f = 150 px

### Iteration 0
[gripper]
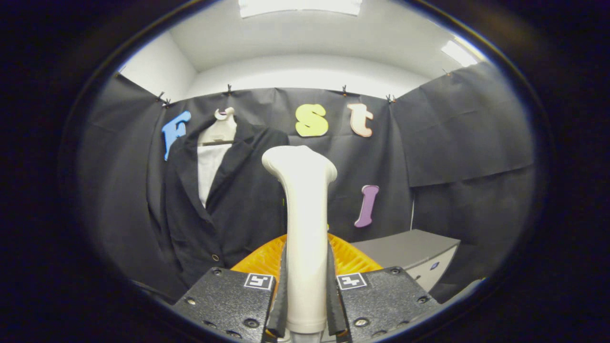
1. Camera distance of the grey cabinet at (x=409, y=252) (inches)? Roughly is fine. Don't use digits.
Fifteen inches
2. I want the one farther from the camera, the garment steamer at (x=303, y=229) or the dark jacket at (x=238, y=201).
The dark jacket
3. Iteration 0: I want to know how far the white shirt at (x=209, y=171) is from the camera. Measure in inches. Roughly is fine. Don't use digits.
Thirteen inches

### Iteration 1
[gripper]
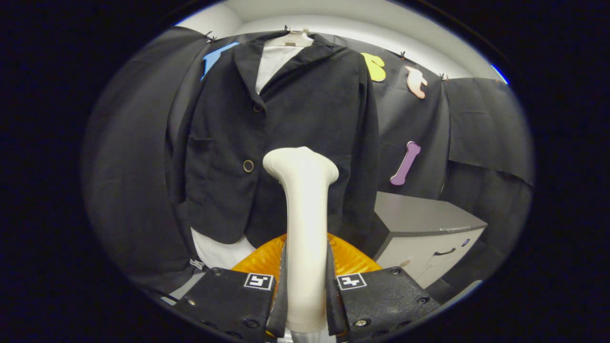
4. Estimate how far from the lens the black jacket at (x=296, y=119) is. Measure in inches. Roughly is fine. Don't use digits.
Ten inches
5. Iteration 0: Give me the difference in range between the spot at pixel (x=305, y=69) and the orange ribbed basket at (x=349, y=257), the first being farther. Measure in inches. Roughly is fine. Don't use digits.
Forty-one inches

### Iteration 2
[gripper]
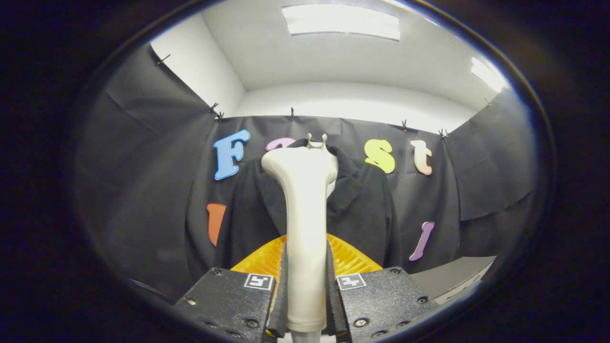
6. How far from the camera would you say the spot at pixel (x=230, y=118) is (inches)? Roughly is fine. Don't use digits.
Forty inches
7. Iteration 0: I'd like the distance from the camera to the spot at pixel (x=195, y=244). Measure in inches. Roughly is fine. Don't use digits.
Eleven inches

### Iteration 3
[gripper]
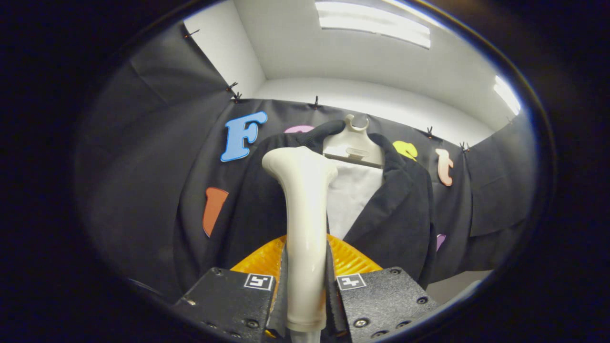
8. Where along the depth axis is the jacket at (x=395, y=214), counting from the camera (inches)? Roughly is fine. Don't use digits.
Nine inches
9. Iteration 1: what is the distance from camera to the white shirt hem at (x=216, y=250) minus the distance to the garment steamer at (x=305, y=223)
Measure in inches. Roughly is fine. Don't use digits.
Six inches
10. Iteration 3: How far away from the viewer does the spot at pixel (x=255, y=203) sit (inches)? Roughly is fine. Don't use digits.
Nine inches

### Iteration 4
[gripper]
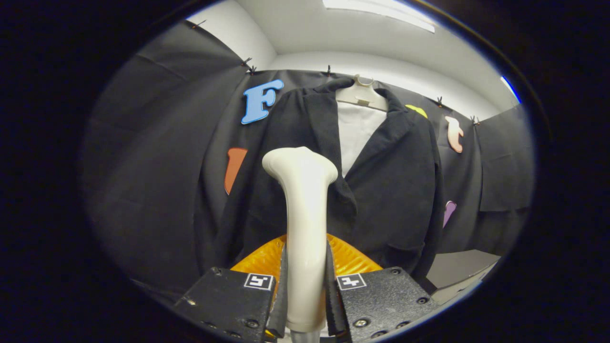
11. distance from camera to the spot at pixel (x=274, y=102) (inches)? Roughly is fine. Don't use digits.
Thirty-one inches

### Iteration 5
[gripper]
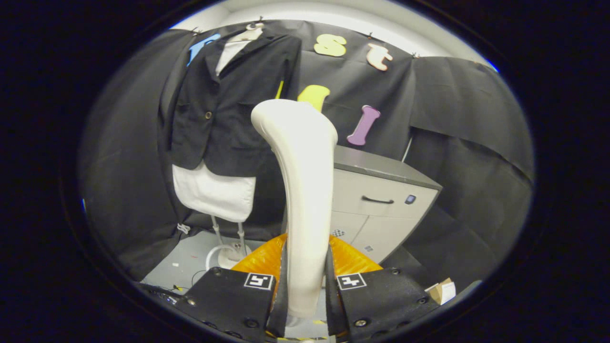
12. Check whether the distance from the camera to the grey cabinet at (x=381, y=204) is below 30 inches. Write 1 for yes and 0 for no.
1
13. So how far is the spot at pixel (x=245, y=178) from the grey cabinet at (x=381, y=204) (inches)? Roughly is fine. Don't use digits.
Seventeen inches
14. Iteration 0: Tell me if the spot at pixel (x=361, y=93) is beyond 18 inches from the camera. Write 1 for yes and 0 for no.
1
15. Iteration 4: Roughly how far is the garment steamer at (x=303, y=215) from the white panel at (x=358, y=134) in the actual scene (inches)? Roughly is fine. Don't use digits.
Nine inches
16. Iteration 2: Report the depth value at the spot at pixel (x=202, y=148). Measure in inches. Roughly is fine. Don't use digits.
Thirty-two inches
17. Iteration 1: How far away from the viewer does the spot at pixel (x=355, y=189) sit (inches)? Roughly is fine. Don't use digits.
Twelve inches
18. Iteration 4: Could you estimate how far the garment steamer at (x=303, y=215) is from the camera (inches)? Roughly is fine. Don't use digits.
Five inches
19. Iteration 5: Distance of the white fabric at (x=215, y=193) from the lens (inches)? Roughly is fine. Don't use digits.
Sixteen inches
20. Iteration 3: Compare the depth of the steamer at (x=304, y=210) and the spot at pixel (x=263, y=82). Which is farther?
The spot at pixel (x=263, y=82)
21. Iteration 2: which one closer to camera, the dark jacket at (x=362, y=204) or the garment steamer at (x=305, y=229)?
The garment steamer
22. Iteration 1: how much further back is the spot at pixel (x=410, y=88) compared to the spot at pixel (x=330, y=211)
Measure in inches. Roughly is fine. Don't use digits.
Fourteen inches
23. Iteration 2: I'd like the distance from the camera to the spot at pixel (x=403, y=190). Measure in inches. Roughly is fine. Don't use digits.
Thirty inches
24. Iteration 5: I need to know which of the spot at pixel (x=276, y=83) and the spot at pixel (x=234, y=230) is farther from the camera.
The spot at pixel (x=234, y=230)
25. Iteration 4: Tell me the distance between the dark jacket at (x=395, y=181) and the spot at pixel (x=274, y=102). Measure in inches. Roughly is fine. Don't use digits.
Thirty-two inches
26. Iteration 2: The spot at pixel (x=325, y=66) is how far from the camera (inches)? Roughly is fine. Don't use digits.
Fifty-eight inches
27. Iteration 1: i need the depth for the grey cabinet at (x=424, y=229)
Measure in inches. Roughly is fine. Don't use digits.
Ten inches
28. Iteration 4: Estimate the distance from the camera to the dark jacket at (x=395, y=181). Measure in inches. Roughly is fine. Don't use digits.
Ten inches
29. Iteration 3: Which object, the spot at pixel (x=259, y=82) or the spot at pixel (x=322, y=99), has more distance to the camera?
The spot at pixel (x=259, y=82)
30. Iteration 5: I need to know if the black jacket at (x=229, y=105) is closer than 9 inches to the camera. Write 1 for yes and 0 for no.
0
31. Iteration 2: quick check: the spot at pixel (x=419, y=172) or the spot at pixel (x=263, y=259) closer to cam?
The spot at pixel (x=263, y=259)
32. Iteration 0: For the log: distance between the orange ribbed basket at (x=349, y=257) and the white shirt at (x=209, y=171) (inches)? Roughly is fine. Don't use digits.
Fifteen inches
